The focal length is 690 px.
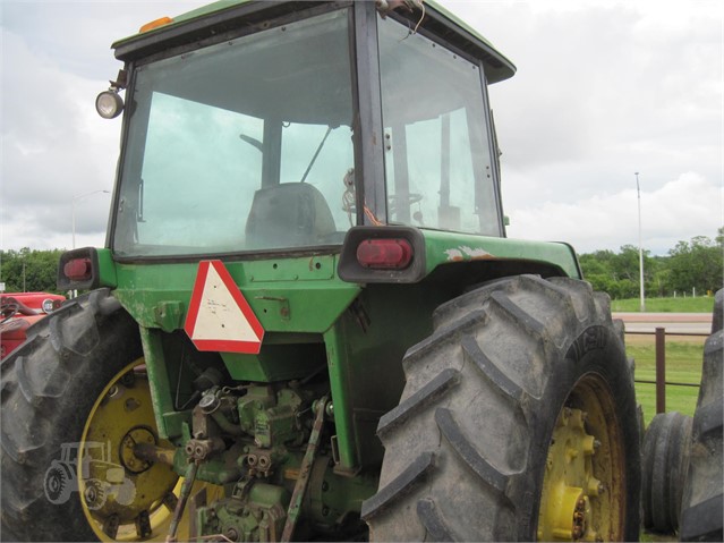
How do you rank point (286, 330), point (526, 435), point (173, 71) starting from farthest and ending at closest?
point (173, 71), point (286, 330), point (526, 435)

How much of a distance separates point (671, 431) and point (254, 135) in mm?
3140

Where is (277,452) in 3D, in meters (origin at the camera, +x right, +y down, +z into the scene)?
(-0.36, 0.77, 2.93)

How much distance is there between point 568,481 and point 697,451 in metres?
0.90

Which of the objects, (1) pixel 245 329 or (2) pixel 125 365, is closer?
(1) pixel 245 329

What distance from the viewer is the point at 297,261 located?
262 centimetres

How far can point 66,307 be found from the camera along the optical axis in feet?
11.5

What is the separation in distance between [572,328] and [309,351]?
3.94 ft

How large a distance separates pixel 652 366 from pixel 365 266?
13.3m

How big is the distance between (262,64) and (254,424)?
60.6 inches

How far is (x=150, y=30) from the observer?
3.17 m

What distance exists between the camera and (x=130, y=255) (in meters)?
3.22

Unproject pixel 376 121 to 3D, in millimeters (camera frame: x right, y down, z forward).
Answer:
(55, -556, 2561)

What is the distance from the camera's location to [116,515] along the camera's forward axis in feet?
11.6

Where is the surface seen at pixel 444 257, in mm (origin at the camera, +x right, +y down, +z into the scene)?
(284, -47, 2361)

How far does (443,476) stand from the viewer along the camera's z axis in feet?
6.56

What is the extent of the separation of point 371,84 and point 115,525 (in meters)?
2.60

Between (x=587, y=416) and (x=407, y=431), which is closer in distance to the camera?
(x=407, y=431)

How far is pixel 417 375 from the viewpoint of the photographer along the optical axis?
7.20ft

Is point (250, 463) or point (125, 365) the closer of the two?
point (250, 463)

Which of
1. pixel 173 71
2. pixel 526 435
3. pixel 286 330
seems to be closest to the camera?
pixel 526 435

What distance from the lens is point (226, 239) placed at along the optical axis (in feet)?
9.53

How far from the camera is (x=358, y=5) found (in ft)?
8.48
